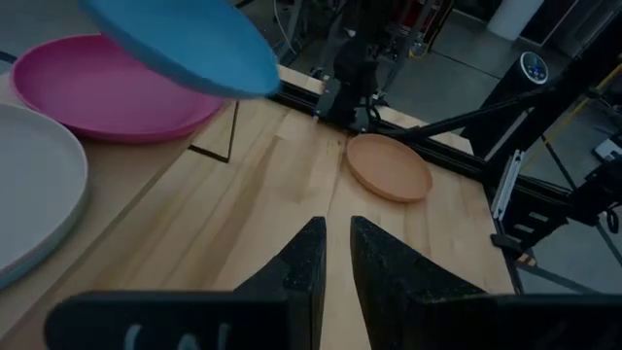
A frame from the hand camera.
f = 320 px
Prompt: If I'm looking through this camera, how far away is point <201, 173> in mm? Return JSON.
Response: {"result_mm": 498}

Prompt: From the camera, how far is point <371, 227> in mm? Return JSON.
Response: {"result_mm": 95}

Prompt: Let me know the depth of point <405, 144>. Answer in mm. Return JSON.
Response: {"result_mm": 728}

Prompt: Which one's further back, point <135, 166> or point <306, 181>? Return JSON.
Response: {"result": "point <306, 181>"}

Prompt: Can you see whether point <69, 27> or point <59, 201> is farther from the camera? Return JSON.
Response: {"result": "point <69, 27>"}

